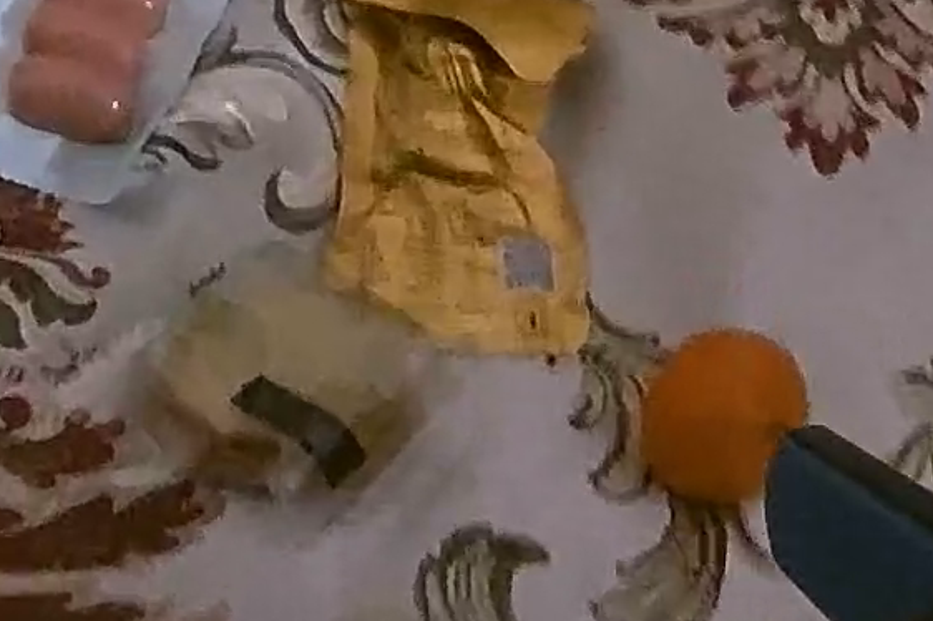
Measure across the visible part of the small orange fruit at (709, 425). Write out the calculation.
True size ≈ 3.8 cm
Opposite edges: (666, 490), (769, 339)
Apparent size = √((769 − 666)² + (490 − 339)²) = 183 px
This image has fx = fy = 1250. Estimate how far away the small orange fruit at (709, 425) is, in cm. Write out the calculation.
Distance = focal length × true size / apparent size = 1250 × 3.8 / 183 = 26.0 cm
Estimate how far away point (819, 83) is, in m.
0.30
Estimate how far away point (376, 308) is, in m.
0.25
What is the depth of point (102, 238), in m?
0.28
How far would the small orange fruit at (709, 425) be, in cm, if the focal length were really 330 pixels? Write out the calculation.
Distance = focal length × true size / apparent size = 330 × 3.8 / 183 = 6.9 cm
